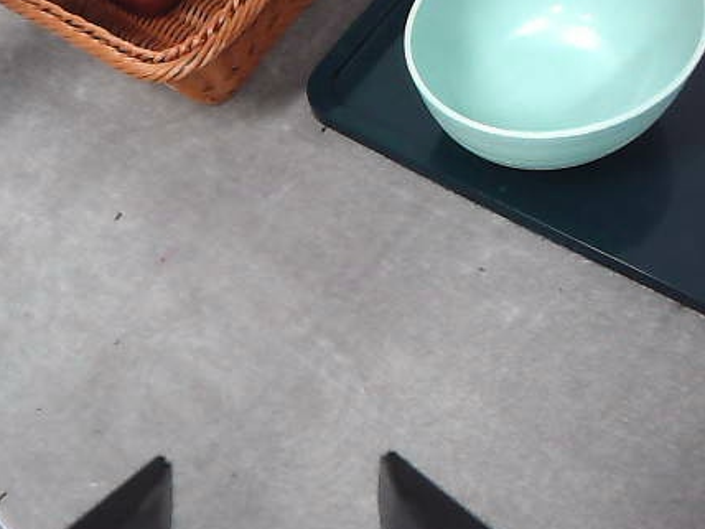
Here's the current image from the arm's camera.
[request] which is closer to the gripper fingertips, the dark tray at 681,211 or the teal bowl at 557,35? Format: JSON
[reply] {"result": "dark tray"}
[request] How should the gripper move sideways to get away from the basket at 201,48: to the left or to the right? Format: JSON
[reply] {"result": "right"}
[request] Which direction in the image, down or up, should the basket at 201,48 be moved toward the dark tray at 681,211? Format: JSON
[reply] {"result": "down"}
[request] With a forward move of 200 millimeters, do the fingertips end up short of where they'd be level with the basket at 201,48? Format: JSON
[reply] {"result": true}
